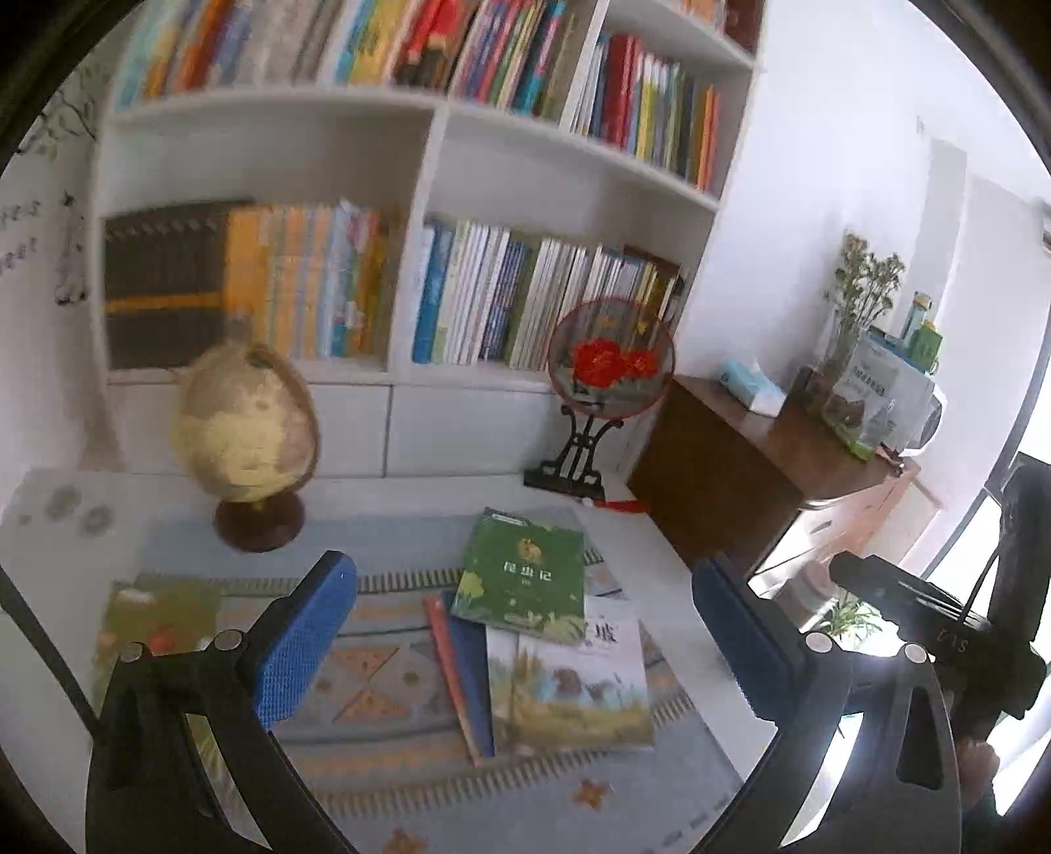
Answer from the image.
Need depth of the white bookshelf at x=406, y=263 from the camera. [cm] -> 47.6 cm from the camera.
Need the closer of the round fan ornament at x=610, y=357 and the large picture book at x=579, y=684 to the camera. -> The large picture book, I think.
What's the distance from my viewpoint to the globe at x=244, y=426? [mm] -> Depth: 338 mm.
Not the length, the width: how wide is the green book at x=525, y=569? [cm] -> 17.0 cm wide.
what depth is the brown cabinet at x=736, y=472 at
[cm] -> Looks like 59.7 cm.
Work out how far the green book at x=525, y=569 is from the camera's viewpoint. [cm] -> I'd estimate 53.2 cm.
